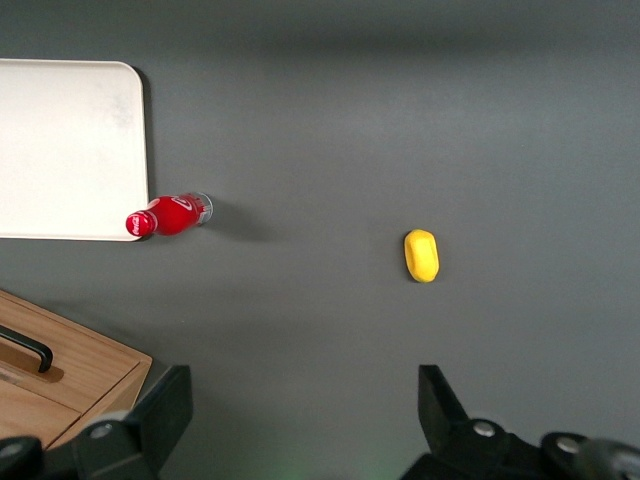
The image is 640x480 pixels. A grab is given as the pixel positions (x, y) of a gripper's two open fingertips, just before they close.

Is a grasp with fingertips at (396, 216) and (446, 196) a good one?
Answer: No

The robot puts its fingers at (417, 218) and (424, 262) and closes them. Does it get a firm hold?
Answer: No

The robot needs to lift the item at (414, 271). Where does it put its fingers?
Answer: [[399, 259], [440, 250]]

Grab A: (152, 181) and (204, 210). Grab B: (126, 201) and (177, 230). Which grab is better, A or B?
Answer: B

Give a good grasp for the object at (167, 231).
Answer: [[149, 198], [163, 239]]

